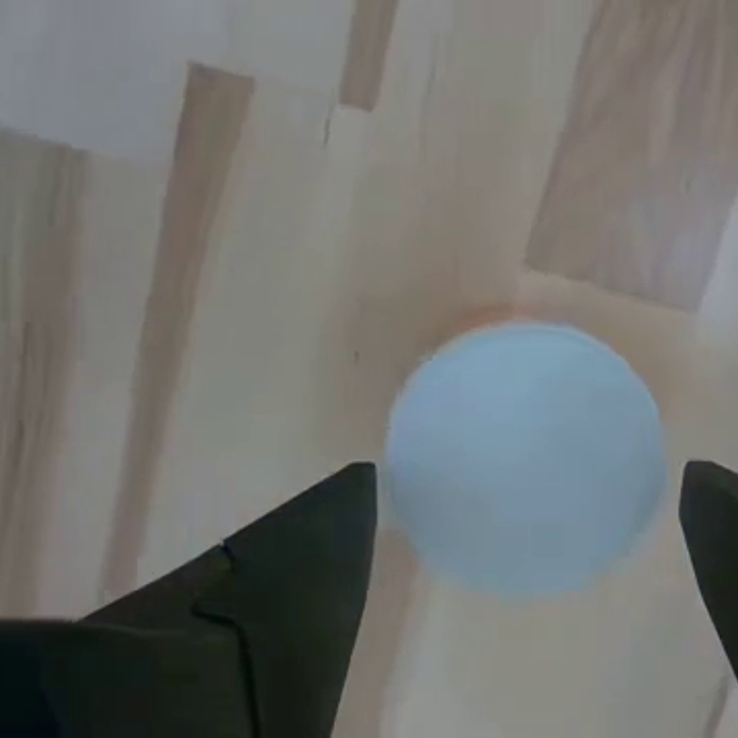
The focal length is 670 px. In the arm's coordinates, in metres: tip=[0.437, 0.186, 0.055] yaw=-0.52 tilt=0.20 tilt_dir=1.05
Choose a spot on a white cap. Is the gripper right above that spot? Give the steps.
White cap: at (523, 456)
Where the gripper would land: (532, 485)
Error right in the picture ≈ -0.002 m
Error up in the picture ≈ 0.006 m
Picture right, in the arm's axes = (cos(yaw), sin(yaw)) = (cos(-0.52), sin(-0.52)) = (0.868, -0.497)
Picture up, in the arm's axes = (-sin(yaw), cos(yaw)) = (0.497, 0.868)
Move = error right × picture right + error up × picture up = -0.002 × (0.868, -0.497) + 0.006 × (0.497, 0.868) = (0.001, 0.006) m
Target = tip + move = (0.437, 0.186) + (0.001, 0.006) = (0.438, 0.192) m
Distance to move = √(0.001² + 0.006²) = 0.006 m
Lined up (within 0.02 m)? 0.006 < 0.02, so yes
